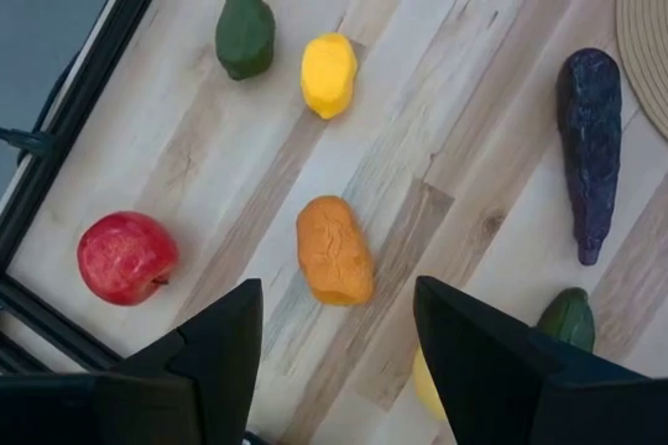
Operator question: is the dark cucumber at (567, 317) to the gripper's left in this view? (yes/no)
no
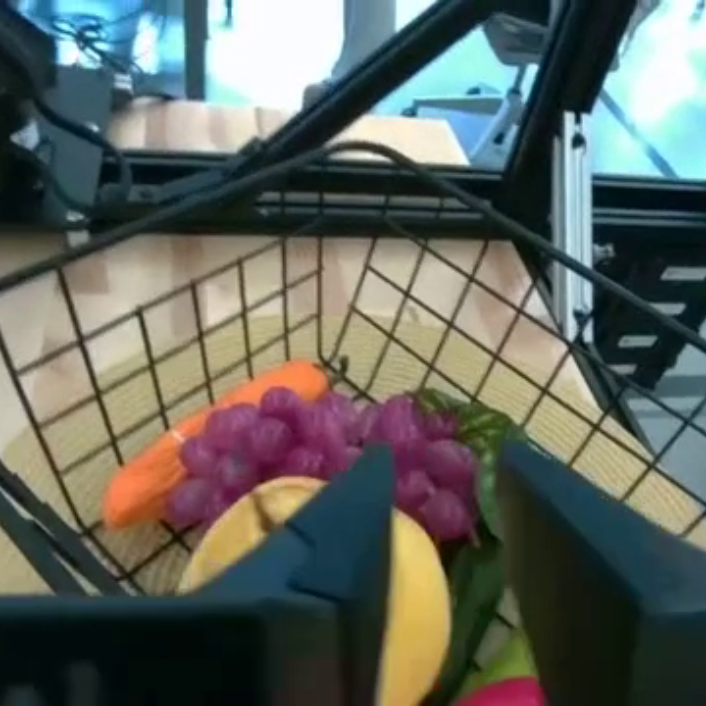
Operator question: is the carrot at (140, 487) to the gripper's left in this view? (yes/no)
yes
